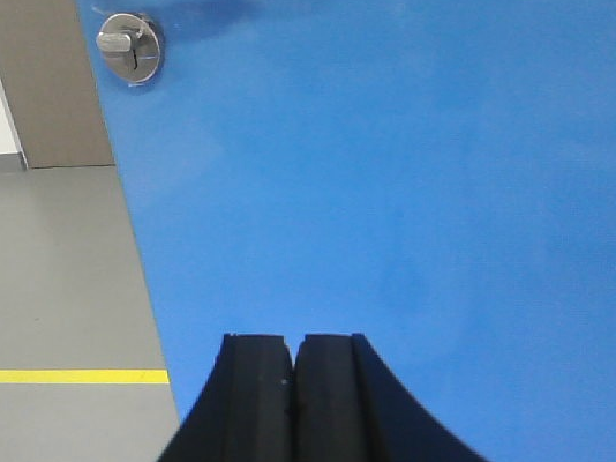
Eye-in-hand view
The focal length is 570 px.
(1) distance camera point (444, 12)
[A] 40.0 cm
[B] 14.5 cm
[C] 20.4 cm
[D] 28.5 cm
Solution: A
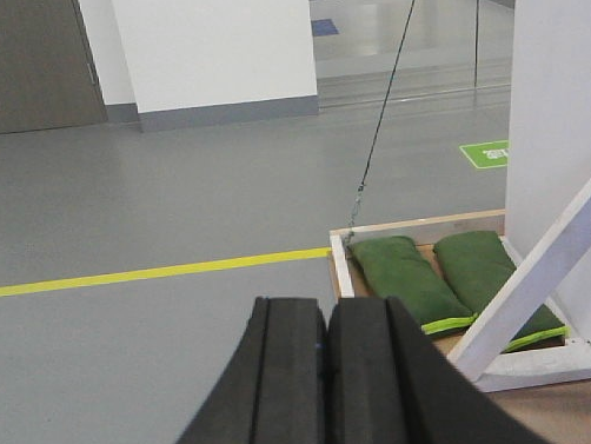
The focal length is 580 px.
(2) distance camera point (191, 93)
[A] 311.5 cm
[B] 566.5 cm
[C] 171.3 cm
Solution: A
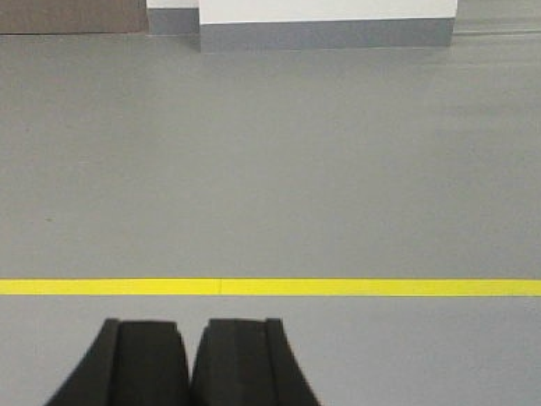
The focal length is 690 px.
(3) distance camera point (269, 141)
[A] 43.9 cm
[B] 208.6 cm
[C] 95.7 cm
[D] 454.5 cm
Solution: B
